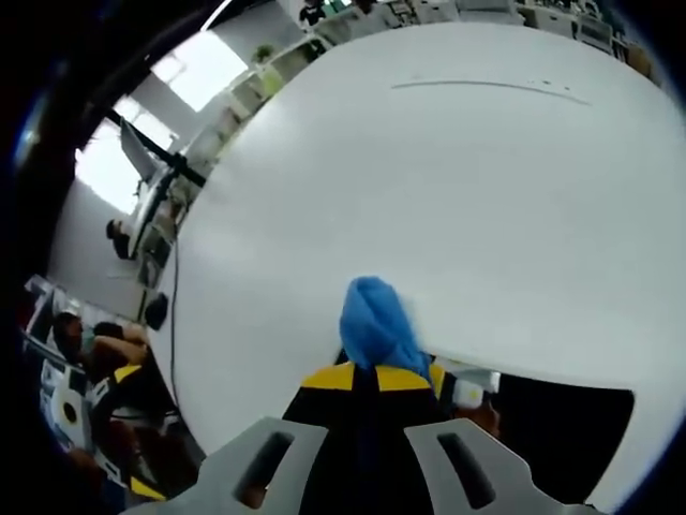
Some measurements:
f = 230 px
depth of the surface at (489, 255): 13.1 centimetres.
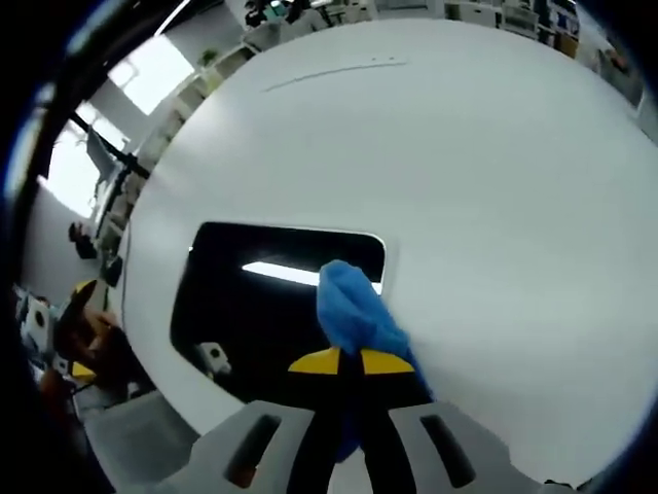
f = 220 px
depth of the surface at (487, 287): 12.2 centimetres.
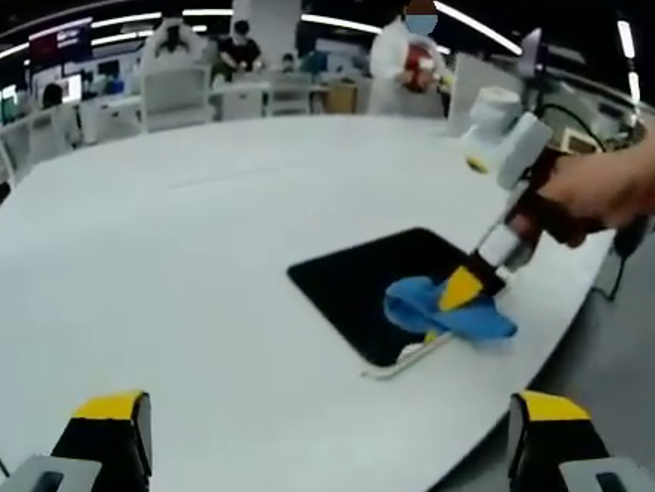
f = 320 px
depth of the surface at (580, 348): 27.5 centimetres.
